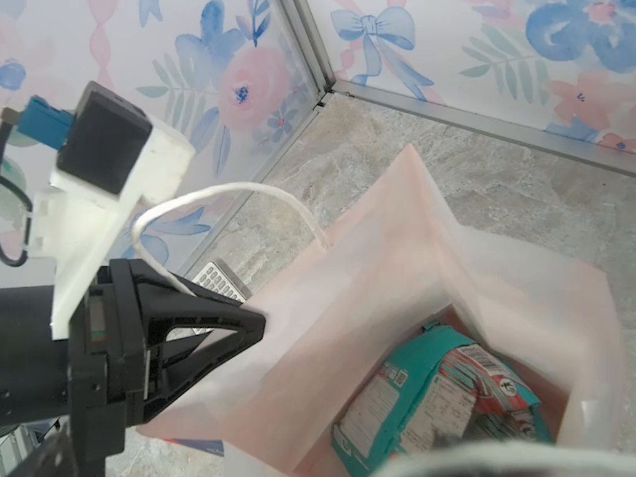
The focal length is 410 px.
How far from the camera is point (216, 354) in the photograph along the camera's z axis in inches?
8.77

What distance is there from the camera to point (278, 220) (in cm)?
60.2

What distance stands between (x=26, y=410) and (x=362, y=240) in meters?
0.186

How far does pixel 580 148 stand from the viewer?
51.9 cm

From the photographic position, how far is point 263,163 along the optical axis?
29.12 inches

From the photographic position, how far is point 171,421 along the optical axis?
0.229 metres

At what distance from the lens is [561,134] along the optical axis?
0.537m

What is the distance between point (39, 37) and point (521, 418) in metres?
0.558

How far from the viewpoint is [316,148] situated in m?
0.650

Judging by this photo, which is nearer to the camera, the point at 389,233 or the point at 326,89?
the point at 389,233

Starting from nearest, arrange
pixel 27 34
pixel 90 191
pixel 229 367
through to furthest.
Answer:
pixel 90 191 → pixel 229 367 → pixel 27 34

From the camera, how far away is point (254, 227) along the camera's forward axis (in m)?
0.614

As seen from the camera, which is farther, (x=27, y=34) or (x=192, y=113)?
(x=192, y=113)

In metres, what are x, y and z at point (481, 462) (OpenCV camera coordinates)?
(0.032, 0.042, 0.092)

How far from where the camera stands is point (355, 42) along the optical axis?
63.7 centimetres

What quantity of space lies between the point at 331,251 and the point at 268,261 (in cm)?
34.1

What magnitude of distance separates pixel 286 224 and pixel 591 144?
0.369 meters

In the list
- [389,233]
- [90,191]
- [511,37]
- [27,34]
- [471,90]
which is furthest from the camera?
[471,90]

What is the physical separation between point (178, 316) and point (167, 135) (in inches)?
3.19

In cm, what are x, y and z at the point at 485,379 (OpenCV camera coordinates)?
(11.6, 9.4, 32.4)

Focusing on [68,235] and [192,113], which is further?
[192,113]

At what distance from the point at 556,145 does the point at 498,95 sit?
8.7 cm

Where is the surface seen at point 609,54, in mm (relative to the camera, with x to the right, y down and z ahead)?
(269, -164, 435)
